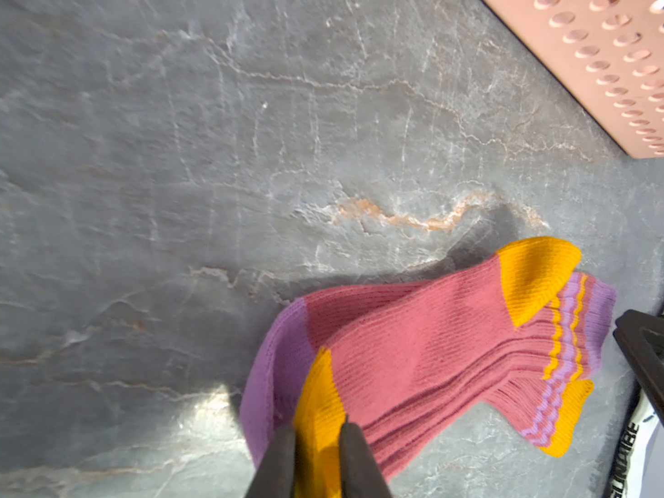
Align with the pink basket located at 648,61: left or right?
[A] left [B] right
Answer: [B]
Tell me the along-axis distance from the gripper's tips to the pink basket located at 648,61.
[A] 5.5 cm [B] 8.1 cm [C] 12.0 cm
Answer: [C]
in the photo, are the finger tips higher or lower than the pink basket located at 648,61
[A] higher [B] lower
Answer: [B]
